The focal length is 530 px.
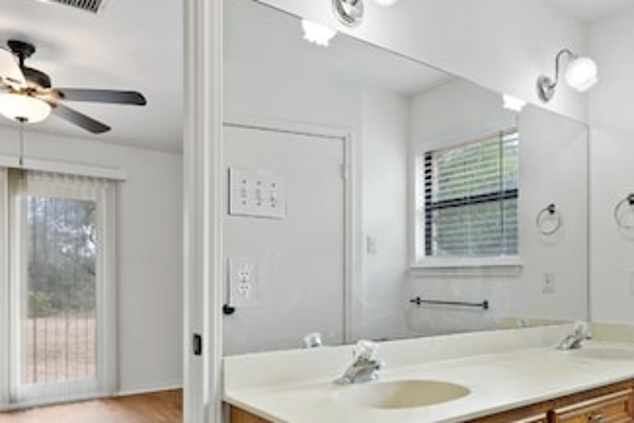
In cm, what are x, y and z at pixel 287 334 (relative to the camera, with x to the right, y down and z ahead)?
(-9, 39, 164)

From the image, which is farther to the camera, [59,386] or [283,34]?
[59,386]

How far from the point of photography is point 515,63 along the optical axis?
2.39m

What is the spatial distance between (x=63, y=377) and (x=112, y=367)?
0.41 m

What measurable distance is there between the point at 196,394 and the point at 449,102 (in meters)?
1.48

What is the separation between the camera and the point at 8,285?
4.72 meters

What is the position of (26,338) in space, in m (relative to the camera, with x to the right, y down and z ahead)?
(-2.48, 1.13, 4.76)

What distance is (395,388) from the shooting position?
1.62 m

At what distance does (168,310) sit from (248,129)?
422cm

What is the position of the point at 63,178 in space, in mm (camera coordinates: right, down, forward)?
(-2202, -247, 5036)

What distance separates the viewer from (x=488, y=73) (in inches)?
89.8

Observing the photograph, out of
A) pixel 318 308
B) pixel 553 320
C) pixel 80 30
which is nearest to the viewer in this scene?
pixel 318 308

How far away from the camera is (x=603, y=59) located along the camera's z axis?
8.66 ft

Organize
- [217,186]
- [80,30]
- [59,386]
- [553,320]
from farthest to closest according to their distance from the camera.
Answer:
1. [59,386]
2. [80,30]
3. [553,320]
4. [217,186]

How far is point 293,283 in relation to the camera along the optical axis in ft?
5.60

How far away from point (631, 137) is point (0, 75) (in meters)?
3.28

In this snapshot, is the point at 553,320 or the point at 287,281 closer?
the point at 287,281

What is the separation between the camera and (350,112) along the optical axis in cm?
194

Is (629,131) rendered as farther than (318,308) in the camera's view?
Yes

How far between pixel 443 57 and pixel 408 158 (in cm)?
41

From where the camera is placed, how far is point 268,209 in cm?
166

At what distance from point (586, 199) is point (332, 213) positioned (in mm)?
1508

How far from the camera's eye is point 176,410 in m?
4.45
